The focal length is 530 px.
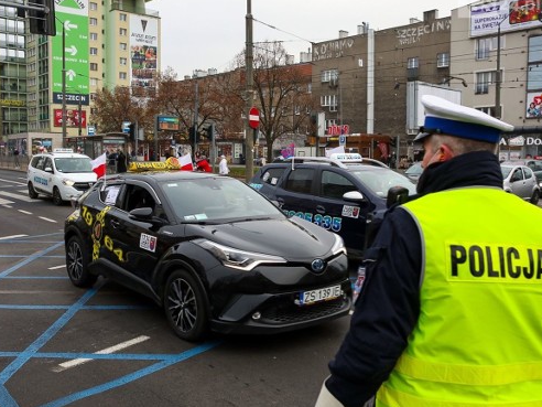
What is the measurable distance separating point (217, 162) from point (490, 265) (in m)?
54.2

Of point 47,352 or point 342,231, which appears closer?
point 47,352

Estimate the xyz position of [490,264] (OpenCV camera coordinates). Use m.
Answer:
(0.67, 0.18, 1.66)

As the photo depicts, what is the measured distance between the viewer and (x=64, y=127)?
31.9 meters

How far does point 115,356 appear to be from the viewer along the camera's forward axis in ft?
15.5

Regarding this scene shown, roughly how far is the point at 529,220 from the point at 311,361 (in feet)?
10.6

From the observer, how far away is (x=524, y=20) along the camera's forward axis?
43.2m

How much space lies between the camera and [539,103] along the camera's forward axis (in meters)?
43.1

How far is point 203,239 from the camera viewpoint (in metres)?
5.09

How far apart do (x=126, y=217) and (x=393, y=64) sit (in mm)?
54077

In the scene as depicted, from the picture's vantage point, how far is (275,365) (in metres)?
4.58

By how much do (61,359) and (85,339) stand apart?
0.51m

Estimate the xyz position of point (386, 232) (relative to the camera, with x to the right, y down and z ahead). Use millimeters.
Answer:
(373, 93, 1749)

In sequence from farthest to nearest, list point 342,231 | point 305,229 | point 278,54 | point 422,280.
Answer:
point 278,54
point 342,231
point 305,229
point 422,280

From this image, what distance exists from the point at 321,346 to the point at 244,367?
2.83 ft

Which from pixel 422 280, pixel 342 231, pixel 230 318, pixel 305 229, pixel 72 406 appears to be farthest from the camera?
pixel 342 231

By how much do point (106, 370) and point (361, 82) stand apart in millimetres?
57428

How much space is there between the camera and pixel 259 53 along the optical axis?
42288 mm

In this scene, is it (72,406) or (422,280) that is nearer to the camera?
(422,280)

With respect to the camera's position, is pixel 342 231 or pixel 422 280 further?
pixel 342 231

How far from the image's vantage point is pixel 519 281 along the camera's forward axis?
66.5 inches

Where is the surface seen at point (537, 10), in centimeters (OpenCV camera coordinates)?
(2079, -1511, 4250)

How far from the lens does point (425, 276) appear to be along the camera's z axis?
1.67 m
